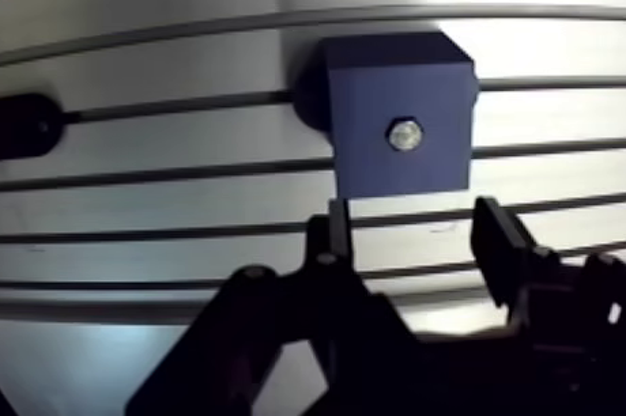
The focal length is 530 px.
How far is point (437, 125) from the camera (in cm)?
26.6
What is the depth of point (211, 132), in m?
0.342
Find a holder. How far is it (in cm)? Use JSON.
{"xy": [3, 127], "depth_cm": 32.0}
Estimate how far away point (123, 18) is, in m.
0.304
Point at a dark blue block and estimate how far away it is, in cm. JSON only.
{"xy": [393, 75], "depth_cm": 25.4}
